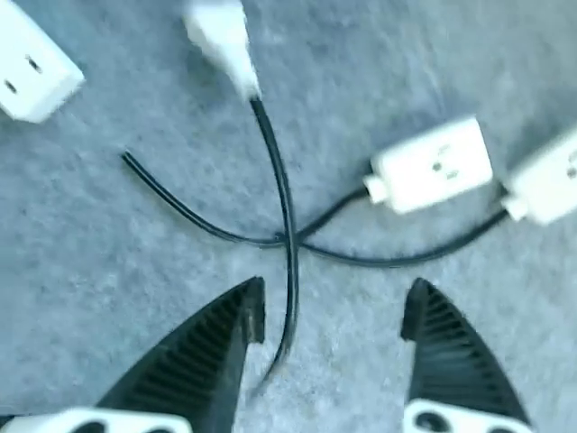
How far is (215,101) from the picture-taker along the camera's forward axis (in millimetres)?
185

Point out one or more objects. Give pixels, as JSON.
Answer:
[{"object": "black cord", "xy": [287, 234]}]

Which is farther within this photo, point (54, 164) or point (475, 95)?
point (475, 95)

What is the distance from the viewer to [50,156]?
0.176m

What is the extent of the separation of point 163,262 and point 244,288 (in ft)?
0.281

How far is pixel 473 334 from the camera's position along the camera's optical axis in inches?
3.92

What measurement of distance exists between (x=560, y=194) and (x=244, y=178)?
155 millimetres

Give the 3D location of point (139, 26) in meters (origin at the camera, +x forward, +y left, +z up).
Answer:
(0.174, 0.069, 0.081)

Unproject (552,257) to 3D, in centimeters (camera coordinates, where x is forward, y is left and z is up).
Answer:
(22.6, -14.0, -2.3)

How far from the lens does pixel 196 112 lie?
184mm

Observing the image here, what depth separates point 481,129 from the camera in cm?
21.0

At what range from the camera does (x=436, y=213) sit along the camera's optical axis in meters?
0.212

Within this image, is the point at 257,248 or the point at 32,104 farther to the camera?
the point at 257,248

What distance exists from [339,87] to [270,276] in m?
0.098

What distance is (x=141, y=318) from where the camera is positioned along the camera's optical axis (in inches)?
7.63

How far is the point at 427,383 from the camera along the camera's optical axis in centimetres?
8.6

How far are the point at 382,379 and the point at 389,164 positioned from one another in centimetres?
11.8

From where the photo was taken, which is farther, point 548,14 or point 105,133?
point 548,14
